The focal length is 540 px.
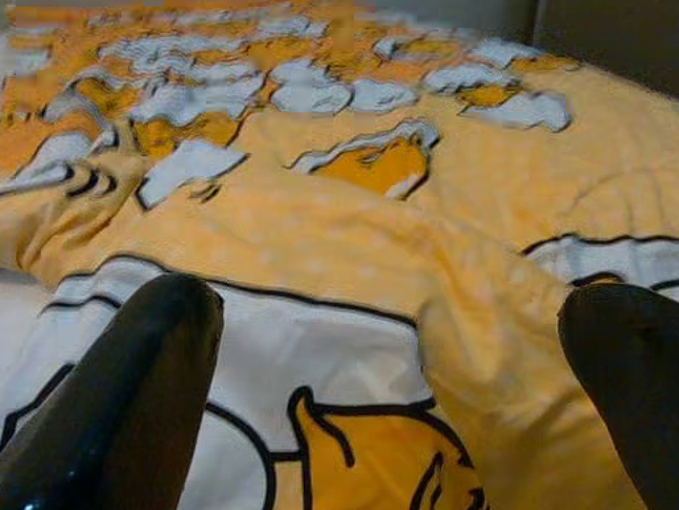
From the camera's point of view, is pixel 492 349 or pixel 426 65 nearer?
pixel 492 349

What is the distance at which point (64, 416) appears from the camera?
6.2 cm

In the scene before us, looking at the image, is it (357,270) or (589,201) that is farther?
(589,201)

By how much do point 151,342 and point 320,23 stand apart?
110.7 centimetres

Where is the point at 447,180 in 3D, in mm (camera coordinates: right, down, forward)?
(95, -65, 473)

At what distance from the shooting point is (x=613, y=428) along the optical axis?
0.089 meters

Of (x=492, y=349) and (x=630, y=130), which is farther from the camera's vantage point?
(x=630, y=130)

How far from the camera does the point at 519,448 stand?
0.309 m

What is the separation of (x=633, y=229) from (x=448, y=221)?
0.175 meters

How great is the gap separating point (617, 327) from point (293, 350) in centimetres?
21.6

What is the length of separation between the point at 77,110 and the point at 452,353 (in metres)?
0.541

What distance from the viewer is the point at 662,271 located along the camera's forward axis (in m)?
0.398

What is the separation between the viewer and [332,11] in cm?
117.7

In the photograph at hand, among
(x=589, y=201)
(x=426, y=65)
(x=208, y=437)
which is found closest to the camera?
(x=208, y=437)

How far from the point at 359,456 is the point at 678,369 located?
0.218 m

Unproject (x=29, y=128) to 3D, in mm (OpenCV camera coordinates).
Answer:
(-349, -142, 612)

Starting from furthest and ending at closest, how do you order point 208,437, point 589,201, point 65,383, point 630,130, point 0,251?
point 630,130 > point 589,201 > point 0,251 > point 208,437 > point 65,383

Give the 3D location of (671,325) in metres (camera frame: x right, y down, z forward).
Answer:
(0.048, 0.010, 0.076)

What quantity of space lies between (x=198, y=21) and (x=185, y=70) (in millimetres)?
363

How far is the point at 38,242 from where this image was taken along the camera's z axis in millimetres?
363

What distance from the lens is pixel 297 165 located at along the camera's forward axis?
511 millimetres

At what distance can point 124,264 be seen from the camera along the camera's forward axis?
1.080 ft

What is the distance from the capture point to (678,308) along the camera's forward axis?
0.264 feet
